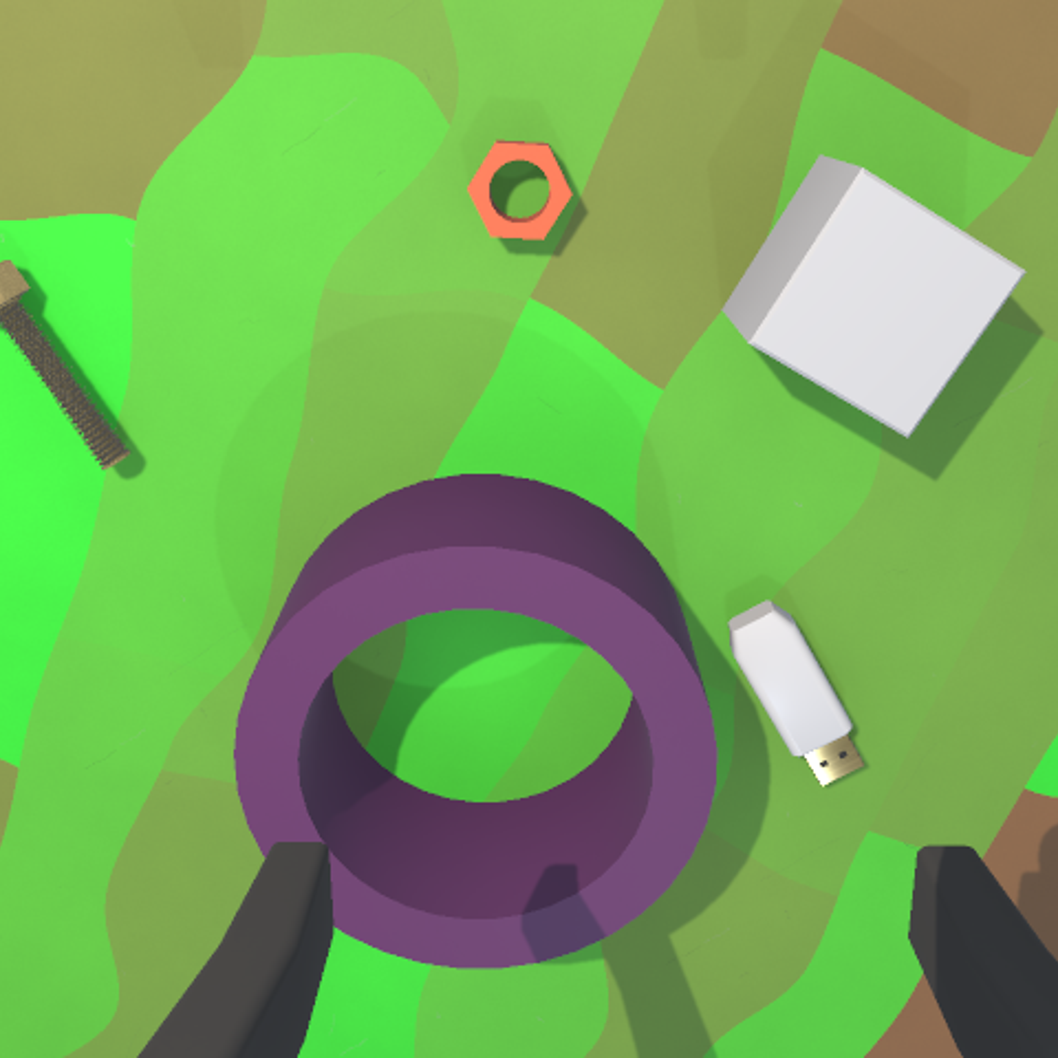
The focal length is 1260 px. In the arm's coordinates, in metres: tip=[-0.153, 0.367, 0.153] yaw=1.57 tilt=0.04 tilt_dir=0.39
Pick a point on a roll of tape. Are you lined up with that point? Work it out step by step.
Roll of tape: pixel (468, 851)
Spot straight below the gripper: (592, 630)
Error right in the image ~ -0.028 m
Error up in the image ~ -0.071 m
Image right, in the arm's axes = (cos(yaw), sin(yaw)) = (cos(1.57), sin(1.57)) = (0.001, 1.000)
Image up, in the arm's axes = (-sin(yaw), cos(yaw)) = (-1.000, 0.001)
Move = error right * image right + error up * image up = -0.028 * (0.001, 1.000) + (-0.071) * (-1.000, 0.001) = (0.071, -0.028) m
Target = tip + move = (-0.153, 0.367) + (0.071, -0.028) = (-0.082, 0.339) m
Distance to move = sqrt(0.071**2 + (-0.028)**2) = 0.076 m
Lined up (within 0.02 m)? 0.076 >= 0.02, so no
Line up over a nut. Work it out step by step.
Nut: pixel (510, 223)
Spot straight below the gripper: (592, 630)
Error right in the image ~ -0.017 m
Error up in the image ~ 0.077 m
Image right, in the arm's axes = (cos(yaw), sin(yaw)) = (cos(1.57), sin(1.57)) = (0.001, 1.000)
Image up, in the arm's axes = (-sin(yaw), cos(yaw)) = (-1.000, 0.001)
Move = error right * image right + error up * image up = -0.017 * (0.001, 1.000) + 0.077 * (-1.000, 0.001) = (-0.077, -0.017) m
Target = tip + move = (-0.153, 0.367) + (-0.077, -0.017) = (-0.230, 0.350) m
Distance to move = sqrt((-0.077)**2 + (-0.017)**2) = 0.079 m
Already lined up (within 0.02 m)? 0.079 >= 0.02, so no
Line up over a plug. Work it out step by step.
Plug: pixel (794, 691)
Spot straight below the gripper: (592, 630)
Error right in the image ~ 0.051 m
Error up in the image ~ -0.034 m
Image right, in the arm's axes = (cos(yaw), sin(yaw)) = (cos(1.57), sin(1.57)) = (0.001, 1.000)
Image up, in the arm's axes = (-sin(yaw), cos(yaw)) = (-1.000, 0.001)
Move = error right * image right + error up * image up = 0.051 * (0.001, 1.000) + (-0.034) * (-1.000, 0.001) = (0.034, 0.051) m
Target = tip + move = (-0.153, 0.367) + (0.034, 0.051) = (-0.119, 0.418) m
Distance to move = sqrt(0.034**2 + 0.051**2) = 0.061 m
Already lined up (within 0.02 m)? 0.061 >= 0.02, so no
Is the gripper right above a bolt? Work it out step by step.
Bolt: pixel (18, 325)
Spot straight below the gripper: (592, 630)
Error right in the image ~ -0.125 m
Error up in the image ~ 0.056 m
Image right, in the arm's axes = (cos(yaw), sin(yaw)) = (cos(1.57), sin(1.57)) = (0.001, 1.000)
Image up, in the arm's axes = (-sin(yaw), cos(yaw)) = (-1.000, 0.001)
Move = error right * image right + error up * image up = -0.125 * (0.001, 1.000) + 0.056 * (-1.000, 0.001) = (-0.056, -0.125) m
Target = tip + move = (-0.153, 0.367) + (-0.056, -0.125) = (-0.209, 0.242) m
Distance to move = sqrt((-0.056)**2 + (-0.125)**2) = 0.137 m
Lined up (within 0.02 m)? 0.137 >= 0.02, so no
